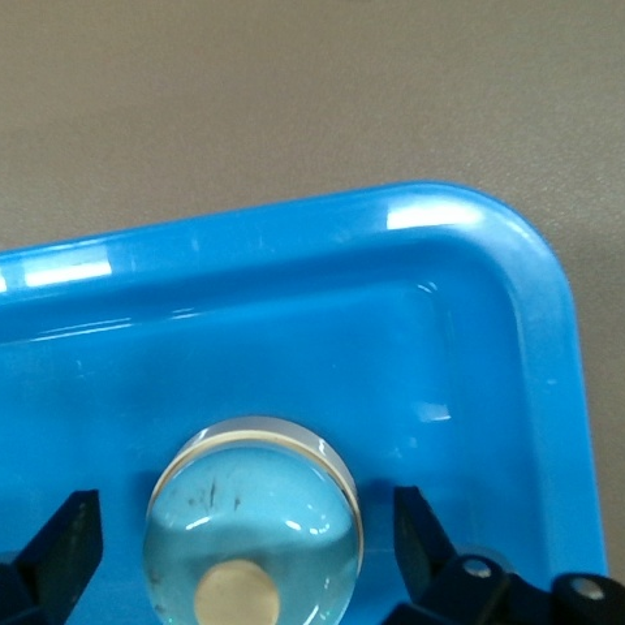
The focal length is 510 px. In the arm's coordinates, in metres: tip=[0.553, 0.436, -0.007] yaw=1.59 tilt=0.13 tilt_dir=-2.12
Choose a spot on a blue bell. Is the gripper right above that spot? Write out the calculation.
Blue bell: at (255, 529)
Going straight down, the gripper lands at: (247, 497)
Error right in the image ≈ 0.009 m
Error up in the image ≈ 0.010 m, ignoring height (the point only appears below the landing spot because of the viewpoint)
Image right, in the arm's axes = (cos(yaw), sin(yaw)) = (cos(1.59), sin(1.59)) = (-0.019, 1.000)
Image up, in the arm's axes = (-sin(yaw), cos(yaw)) = (-1.000, -0.019)
Move = error right × image right + error up × image up = 0.009 × (-0.019, 1.000) + 0.010 × (-1.000, -0.019) = (-0.010, 0.009) m
Target = tip + move = (0.553, 0.436) + (-0.010, 0.009) = (0.543, 0.445) m
Length of the move = √((-0.010)² + 0.009²) = 0.013 m
Lined up (within 0.02 m)? 0.013 < 0.02, so yes
